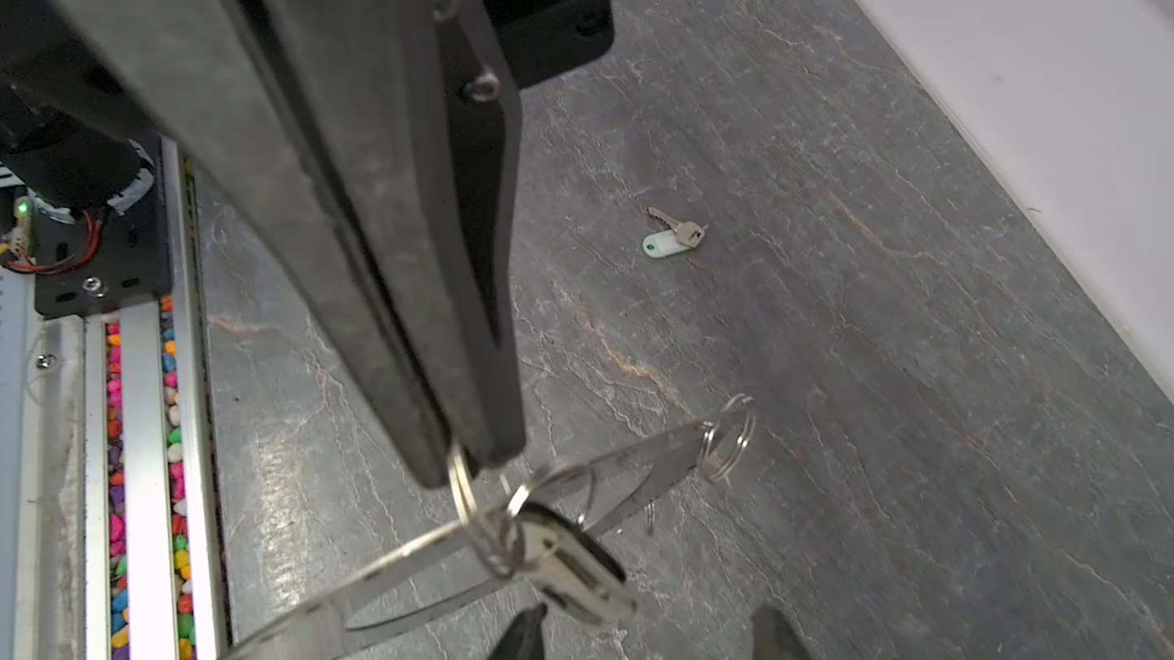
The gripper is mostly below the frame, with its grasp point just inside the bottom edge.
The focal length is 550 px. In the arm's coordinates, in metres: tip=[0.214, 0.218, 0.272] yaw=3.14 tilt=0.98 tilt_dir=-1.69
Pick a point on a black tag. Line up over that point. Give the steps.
Black tag: at (576, 566)
Going straight down, the gripper lands at: (568, 649)
Gap right in the picture ≈ -0.013 m
Gap up in the picture ≈ 0.010 m
Picture right, in the arm's axes = (cos(yaw), sin(yaw)) = (cos(3.14), sin(3.14)) = (-1.000, 0.002)
Picture up, in the arm's axes = (-sin(yaw), cos(yaw)) = (-0.002, -1.000)
Move = gap right × picture right + gap up × picture up = -0.013 × (-1.000, 0.002) + 0.010 × (-0.002, -1.000) = (0.013, -0.010) m
New position = tip + move = (0.214, 0.218) + (0.013, -0.010) = (0.227, 0.208) m
Distance to move = √(0.013² + (-0.010)²) = 0.016 m
Already lined up (within 0.02 m)? 0.016 < 0.02, so yes
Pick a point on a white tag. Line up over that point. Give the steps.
White tag: at (672, 242)
Going straight down, the gripper lands at: (568, 649)
Gap right in the picture ≈ 0.071 m
Gap up in the picture ≈ 0.282 m
Picture right, in the arm's axes = (cos(yaw), sin(yaw)) = (cos(3.14), sin(3.14)) = (-1.000, 0.002)
Picture up, in the arm's axes = (-sin(yaw), cos(yaw)) = (-0.002, -1.000)
Move = gap right × picture right + gap up × picture up = 0.071 × (-1.000, 0.002) + 0.282 × (-0.002, -1.000) = (-0.072, -0.282) m
New position = tip + move = (0.214, 0.218) + (-0.072, -0.282) = (0.142, -0.064) m
Distance to move = √((-0.072)² + (-0.282)²) = 0.291 m
Already lined up (within 0.02 m)? 0.291 ≥ 0.02, so no
